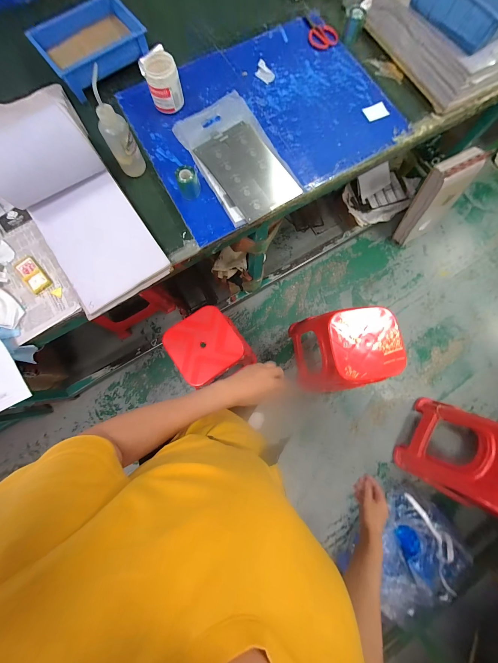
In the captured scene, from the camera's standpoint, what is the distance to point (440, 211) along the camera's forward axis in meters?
1.381

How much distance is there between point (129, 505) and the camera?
0.508 ft

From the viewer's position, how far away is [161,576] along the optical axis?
13.3 centimetres

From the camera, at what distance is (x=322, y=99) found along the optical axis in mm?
798

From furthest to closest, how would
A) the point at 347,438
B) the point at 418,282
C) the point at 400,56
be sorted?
the point at 418,282
the point at 347,438
the point at 400,56

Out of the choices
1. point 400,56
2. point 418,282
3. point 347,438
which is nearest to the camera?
point 400,56

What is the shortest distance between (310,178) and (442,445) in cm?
155.5

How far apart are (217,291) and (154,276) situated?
0.832m

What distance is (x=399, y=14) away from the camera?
2.490ft

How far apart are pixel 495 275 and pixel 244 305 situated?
1594 millimetres

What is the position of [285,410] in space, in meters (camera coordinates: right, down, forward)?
(0.211, 0.450, 1.340)

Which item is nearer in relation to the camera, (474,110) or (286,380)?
(474,110)

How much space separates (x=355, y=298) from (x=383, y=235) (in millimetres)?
468

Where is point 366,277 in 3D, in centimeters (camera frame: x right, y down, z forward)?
(75.3, -34.6, 150.4)

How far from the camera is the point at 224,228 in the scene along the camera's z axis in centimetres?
70.7

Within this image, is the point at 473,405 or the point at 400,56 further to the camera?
the point at 473,405

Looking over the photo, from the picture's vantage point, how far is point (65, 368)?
53.61 inches

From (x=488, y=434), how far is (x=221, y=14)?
6.217 ft

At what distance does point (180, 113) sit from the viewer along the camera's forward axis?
0.783m

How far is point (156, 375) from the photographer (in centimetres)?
141.2

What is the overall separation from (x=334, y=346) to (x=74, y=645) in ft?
3.138

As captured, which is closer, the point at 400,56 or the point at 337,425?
the point at 400,56

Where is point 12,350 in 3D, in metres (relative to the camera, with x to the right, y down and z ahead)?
(-0.622, 0.051, 0.616)
